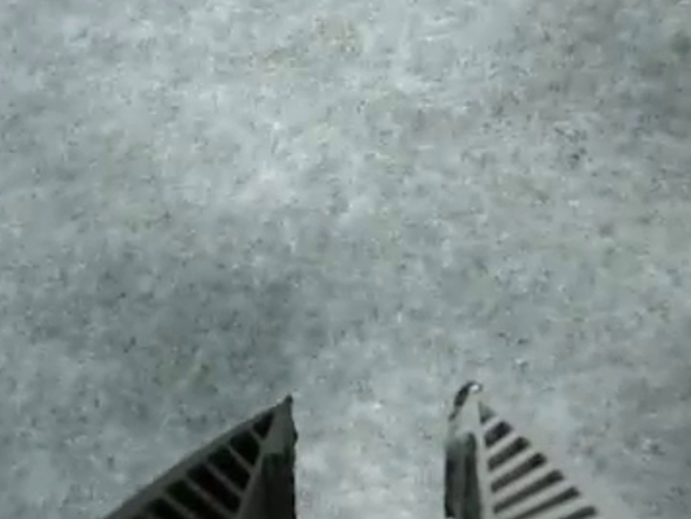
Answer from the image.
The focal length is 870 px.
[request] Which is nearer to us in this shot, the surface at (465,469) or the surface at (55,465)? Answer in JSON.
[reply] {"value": "surface at (465,469)"}
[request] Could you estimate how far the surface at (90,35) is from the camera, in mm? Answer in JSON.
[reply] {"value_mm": 234}
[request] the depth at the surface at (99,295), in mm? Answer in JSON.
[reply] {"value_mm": 214}
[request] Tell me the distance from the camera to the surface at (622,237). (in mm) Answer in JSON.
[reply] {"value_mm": 193}
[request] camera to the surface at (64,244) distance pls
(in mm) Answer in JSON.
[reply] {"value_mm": 219}
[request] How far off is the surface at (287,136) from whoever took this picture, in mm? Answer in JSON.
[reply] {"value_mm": 215}
